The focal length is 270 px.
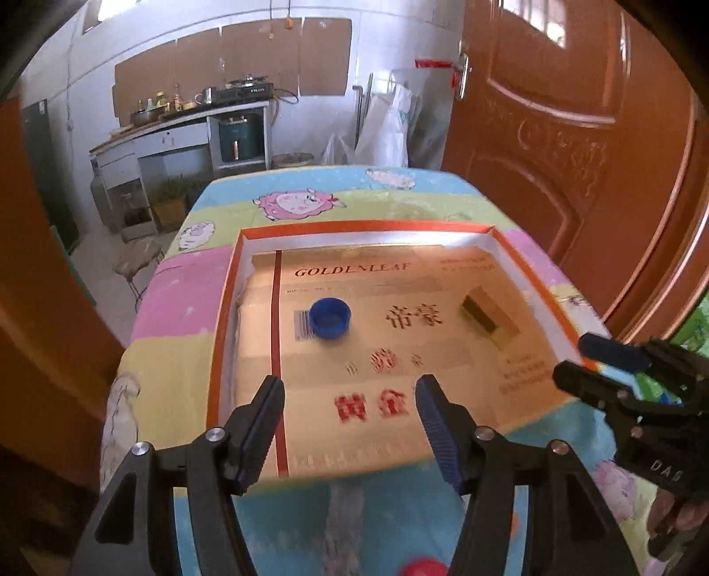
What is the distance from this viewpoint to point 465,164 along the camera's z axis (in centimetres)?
81.4

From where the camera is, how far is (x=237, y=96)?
100.0 centimetres

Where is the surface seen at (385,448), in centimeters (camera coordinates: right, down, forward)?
(2.1, 8.7, 15.4)

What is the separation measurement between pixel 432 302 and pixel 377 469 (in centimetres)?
15.1

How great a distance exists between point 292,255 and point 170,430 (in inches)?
7.91

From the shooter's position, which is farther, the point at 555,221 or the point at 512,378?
the point at 555,221

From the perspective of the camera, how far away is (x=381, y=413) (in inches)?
6.71

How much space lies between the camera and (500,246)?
291 millimetres

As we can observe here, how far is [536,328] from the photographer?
22.8 cm

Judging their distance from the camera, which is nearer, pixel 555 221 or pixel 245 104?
pixel 555 221

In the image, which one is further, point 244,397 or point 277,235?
point 277,235

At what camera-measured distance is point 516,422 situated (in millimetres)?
165

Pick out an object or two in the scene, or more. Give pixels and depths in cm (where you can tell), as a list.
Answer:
- shallow orange-rimmed cardboard tray [224, 310]: 18.8 cm
- blue bottle cap [330, 318]: 20.1 cm
- pastel sheep-print cloth [293, 204]: 37.0 cm
- stove [245, 93]: 100.2 cm
- brown door [576, 133]
- small tan rectangular block [490, 318]: 20.9 cm

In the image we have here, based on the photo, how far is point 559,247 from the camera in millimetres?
524

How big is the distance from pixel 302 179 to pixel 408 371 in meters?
0.396

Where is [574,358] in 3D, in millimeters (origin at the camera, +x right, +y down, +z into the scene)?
(209, 46, 189)

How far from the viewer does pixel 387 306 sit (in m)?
0.230

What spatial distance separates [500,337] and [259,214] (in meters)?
0.329
